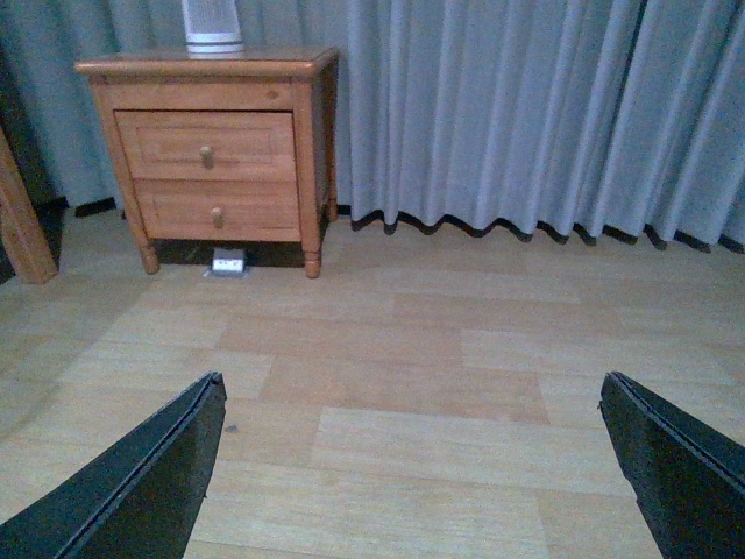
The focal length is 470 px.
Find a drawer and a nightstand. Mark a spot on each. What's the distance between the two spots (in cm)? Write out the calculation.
Drawer: at (169, 144), depth ≈ 96.6 cm
Nightstand: at (221, 139), depth ≈ 95.2 cm
Gap in the image plane ≈ 11.5 cm
Depth gap = 96.6 - 95.2 = 1.4 cm
Total distance = √(gap in the image plane² + depth gap²) = √(11.5² + 1.4²) = 11.6 cm
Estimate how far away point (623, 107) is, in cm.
109.4
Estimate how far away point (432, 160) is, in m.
1.22
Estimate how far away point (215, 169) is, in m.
0.98
